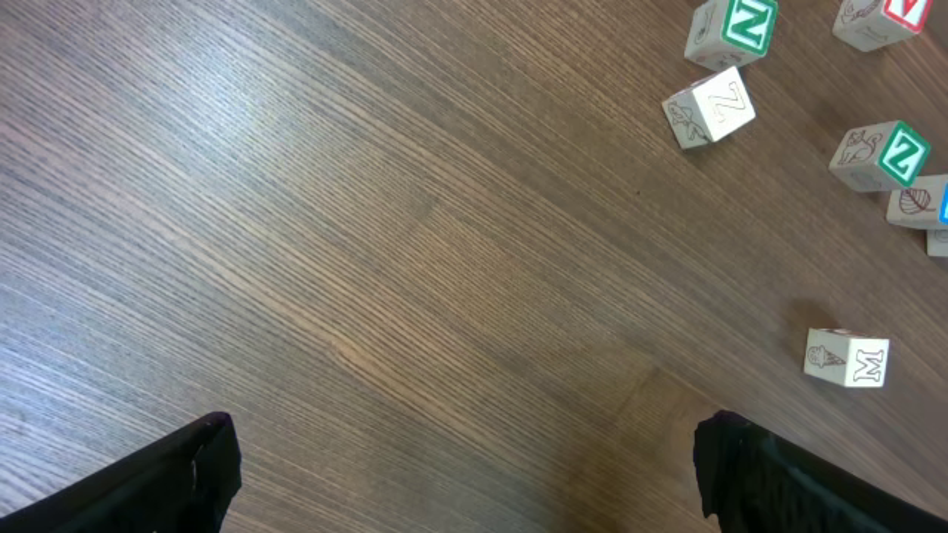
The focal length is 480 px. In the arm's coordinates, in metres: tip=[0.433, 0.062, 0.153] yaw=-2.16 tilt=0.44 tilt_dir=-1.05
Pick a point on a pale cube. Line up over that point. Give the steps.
Pale cube: pixel (848, 356)
Spot straight below the gripper: (409, 311)
Gap right in the picture ≈ 0.257 m
Gap up in the picture ≈ -0.029 m
Picture right, in the arm's axes = (cos(yaw), sin(yaw)) = (cos(-2.16), sin(-2.16)) = (-0.556, -0.831)
Picture up, in the arm's axes = (-sin(yaw), cos(yaw)) = (0.831, -0.556)
Move = gap right · picture right + gap up · picture up = 0.257 · (-0.556, -0.831) + (-0.029) · (0.831, -0.556) = (-0.167, -0.197) m
Target = tip + move = (0.433, 0.062) + (-0.167, -0.197) = (0.266, -0.135) m
Distance to move = √((-0.167)² + (-0.197)²) = 0.258 m
Lined up to begin with (within 0.02 m)? 0.258 ≥ 0.02, so no
